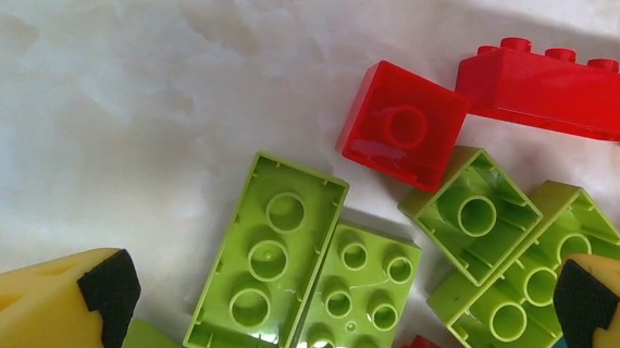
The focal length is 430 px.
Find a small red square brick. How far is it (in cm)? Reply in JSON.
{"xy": [403, 127], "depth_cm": 13.4}
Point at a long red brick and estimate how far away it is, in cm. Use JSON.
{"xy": [571, 97], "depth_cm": 13.0}
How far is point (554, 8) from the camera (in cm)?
16.5
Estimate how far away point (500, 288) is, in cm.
14.4
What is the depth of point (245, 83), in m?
0.147
